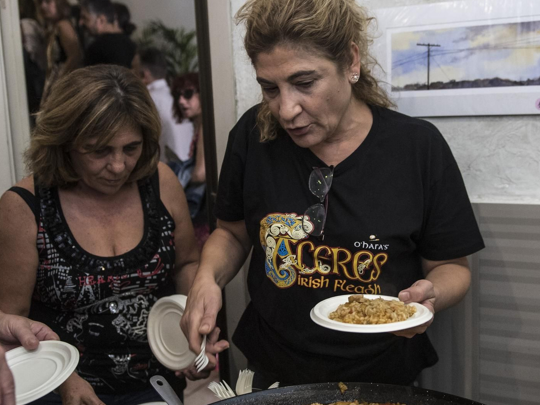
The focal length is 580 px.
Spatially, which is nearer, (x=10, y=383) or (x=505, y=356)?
(x=10, y=383)

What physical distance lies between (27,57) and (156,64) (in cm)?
143

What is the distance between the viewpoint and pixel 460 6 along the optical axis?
1.98m

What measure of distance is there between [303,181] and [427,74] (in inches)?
25.9

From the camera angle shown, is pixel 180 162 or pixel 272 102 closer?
pixel 272 102

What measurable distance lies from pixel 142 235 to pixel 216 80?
0.83 m

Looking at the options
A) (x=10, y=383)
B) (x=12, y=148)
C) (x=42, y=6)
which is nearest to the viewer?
(x=10, y=383)

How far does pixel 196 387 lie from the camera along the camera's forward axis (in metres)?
4.25

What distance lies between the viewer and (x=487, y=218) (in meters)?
2.03

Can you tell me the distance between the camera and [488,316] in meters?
2.08

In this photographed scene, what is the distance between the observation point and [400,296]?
5.19ft

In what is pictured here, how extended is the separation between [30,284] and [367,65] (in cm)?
138

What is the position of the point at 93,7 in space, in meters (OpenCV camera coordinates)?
(-1.75, -1.94, 5.84)

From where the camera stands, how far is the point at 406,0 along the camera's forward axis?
2094 millimetres

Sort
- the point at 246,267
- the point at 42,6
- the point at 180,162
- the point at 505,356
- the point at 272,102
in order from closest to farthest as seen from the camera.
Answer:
the point at 272,102 < the point at 505,356 < the point at 246,267 < the point at 180,162 < the point at 42,6

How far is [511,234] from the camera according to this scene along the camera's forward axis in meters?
2.00

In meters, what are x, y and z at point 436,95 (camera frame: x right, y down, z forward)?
(0.61, -0.39, 2.08)

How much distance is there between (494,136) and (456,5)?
1.56 feet

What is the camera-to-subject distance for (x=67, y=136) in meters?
2.02

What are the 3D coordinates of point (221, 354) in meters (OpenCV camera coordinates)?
(-0.25, 0.78, 2.97)

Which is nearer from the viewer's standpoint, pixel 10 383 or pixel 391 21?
pixel 10 383

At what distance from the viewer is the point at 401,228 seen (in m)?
1.72

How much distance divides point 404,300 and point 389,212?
0.95 ft
